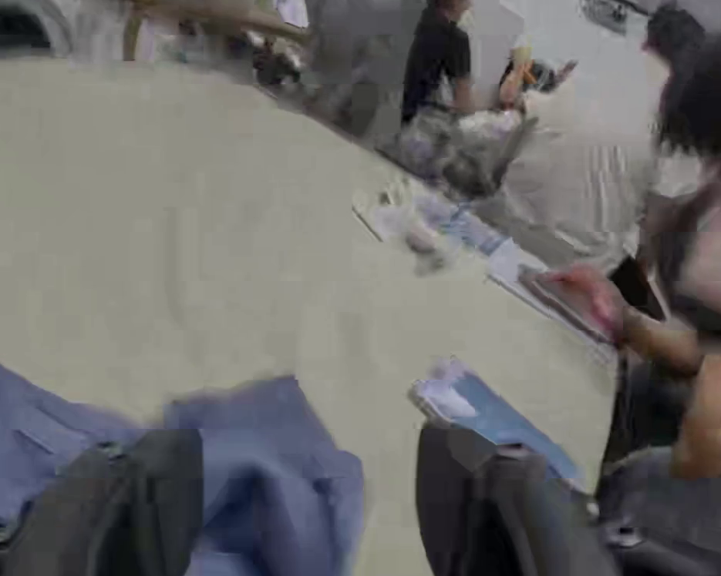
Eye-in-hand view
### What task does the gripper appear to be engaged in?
Possibly handling or folding blue fabric

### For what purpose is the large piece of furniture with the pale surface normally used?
Placing items or working on

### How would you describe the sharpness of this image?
Blurry and low in detail

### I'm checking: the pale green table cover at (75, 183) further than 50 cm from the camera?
No

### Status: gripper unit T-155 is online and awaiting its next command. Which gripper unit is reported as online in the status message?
T-155

